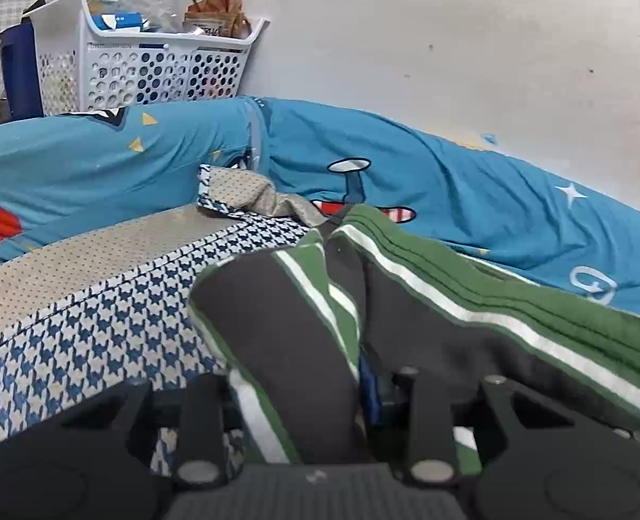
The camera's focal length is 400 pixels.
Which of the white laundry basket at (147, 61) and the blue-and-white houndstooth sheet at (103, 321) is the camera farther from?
white laundry basket
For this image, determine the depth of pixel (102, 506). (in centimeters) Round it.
5
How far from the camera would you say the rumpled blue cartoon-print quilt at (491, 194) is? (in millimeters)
511
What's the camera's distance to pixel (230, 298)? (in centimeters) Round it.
11
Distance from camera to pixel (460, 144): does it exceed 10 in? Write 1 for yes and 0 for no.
1
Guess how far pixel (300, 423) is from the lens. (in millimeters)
97
